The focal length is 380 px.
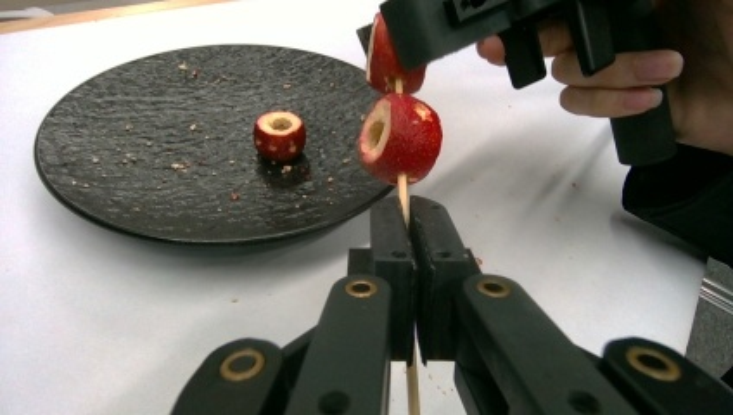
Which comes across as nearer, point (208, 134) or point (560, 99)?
point (560, 99)

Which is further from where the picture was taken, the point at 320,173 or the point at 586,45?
the point at 320,173

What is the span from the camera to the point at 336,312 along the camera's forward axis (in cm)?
6.5

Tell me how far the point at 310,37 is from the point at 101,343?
339 millimetres

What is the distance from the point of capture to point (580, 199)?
24.2cm

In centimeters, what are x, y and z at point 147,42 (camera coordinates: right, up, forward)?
(-19.6, 14.8, 33.4)

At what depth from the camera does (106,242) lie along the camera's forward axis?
17.8 centimetres

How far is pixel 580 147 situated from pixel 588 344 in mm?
175

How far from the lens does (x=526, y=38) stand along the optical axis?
177mm

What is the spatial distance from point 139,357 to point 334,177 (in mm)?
122

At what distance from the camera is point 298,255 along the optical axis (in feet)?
0.609

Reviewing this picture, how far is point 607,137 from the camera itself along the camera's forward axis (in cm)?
30.4

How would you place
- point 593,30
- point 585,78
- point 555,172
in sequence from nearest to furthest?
point 593,30 < point 585,78 < point 555,172

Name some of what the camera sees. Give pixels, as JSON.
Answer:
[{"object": "thin wooden skewer", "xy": [401, 184]}]

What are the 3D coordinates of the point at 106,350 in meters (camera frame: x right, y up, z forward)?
(-0.100, -0.054, 0.142)

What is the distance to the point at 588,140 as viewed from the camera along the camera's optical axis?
0.978ft

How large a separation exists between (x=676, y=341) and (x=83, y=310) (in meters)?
0.261

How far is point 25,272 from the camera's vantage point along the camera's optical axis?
0.531ft
